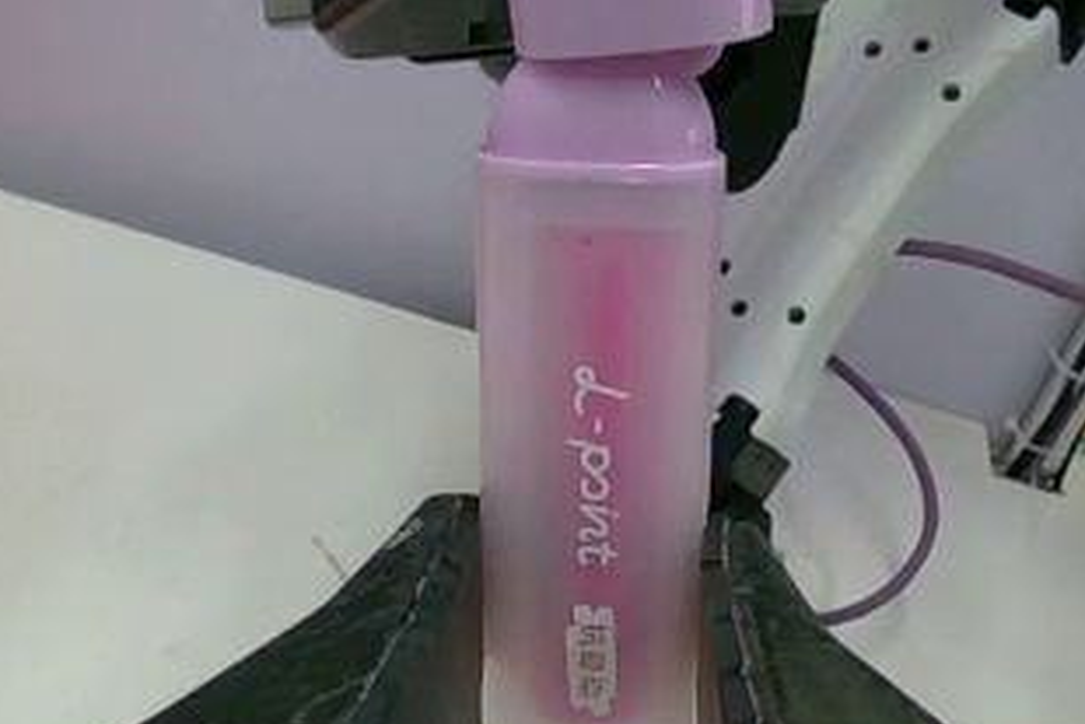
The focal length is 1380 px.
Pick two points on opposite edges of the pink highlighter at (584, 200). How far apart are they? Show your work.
Real span ≈ 2.2 cm
Opposite edges: (481, 203), (722, 198)
Span in pixels = sqrt((722 - 481)^2 + (203 - 198)^2) = 241 px
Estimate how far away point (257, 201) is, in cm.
81.4
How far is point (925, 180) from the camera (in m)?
0.513
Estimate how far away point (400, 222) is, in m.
0.815
